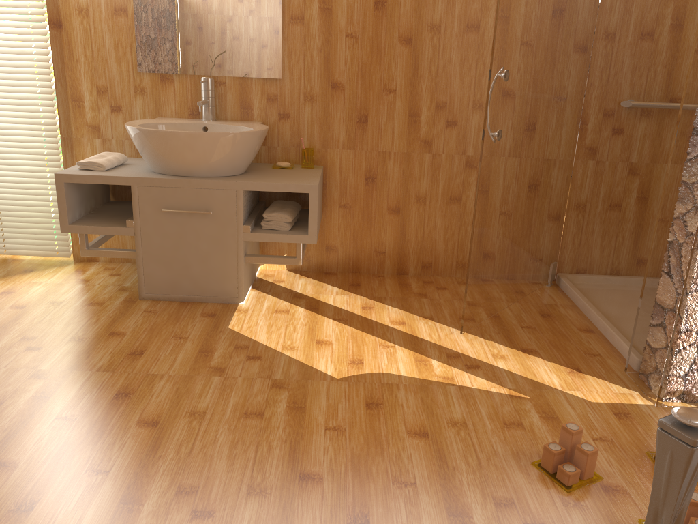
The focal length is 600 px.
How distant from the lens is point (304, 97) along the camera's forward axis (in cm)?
297

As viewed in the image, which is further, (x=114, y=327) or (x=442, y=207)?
(x=442, y=207)

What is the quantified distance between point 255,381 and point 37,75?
198cm

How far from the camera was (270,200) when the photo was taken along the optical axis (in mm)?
3138

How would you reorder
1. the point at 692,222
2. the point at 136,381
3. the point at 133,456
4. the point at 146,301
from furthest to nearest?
the point at 146,301, the point at 136,381, the point at 692,222, the point at 133,456

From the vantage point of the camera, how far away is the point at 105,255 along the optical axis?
9.00 feet

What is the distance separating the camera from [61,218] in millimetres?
2660

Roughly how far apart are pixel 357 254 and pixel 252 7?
132 cm

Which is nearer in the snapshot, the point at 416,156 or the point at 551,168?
the point at 551,168

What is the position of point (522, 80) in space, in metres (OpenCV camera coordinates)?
(0.69, -0.72, 2.39)

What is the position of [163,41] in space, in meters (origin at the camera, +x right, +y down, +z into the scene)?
(-0.89, -1.05, 2.89)

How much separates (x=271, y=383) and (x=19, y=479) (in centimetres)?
81

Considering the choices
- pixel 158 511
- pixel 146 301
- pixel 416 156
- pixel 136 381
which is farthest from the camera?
pixel 416 156

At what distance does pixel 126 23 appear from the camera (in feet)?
9.41

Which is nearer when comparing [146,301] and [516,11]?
[516,11]

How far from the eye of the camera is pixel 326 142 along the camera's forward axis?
9.98 ft

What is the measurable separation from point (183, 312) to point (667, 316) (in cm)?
191

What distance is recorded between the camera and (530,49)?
2.38m

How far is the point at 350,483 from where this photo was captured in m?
1.64

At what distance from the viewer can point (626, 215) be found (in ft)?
10.4

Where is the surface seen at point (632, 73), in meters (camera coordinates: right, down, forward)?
(1.38, -0.91, 2.93)

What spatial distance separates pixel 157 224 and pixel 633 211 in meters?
2.38

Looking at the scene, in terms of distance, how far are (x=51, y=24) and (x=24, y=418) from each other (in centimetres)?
195
